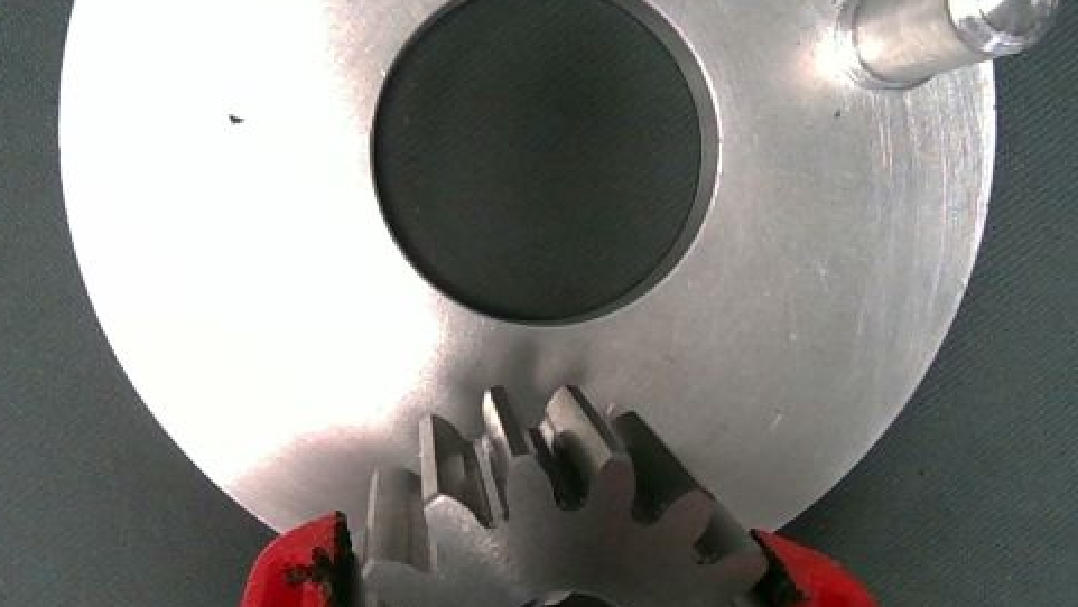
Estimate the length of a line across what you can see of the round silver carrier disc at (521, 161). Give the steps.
Real size ≈ 13.2 cm
Endpoints: (63, 161), (991, 161)
Apparent size = 991 - 63 = 928 px
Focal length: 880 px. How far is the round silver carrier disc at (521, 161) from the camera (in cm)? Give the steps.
Distance from the camera = focal length * real size / apparent size = 880 * 13.2 / 928 = 12.5 cm
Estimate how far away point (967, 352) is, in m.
0.139
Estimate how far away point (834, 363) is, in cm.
13.0
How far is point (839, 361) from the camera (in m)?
0.130
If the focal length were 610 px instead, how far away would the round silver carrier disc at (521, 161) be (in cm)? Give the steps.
Distance from the camera = focal length * real size / apparent size = 610 * 13.2 / 928 = 8.7 cm
